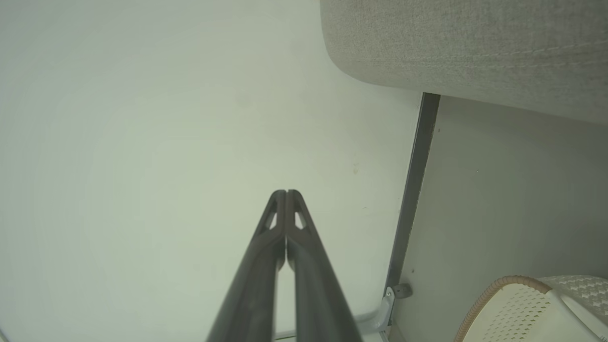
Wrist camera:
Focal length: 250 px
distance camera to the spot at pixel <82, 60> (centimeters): 46.0
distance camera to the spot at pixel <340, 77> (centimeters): 59.0
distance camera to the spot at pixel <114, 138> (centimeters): 52.8
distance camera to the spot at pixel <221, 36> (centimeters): 50.4
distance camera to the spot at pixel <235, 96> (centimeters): 55.5
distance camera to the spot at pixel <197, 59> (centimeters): 51.0
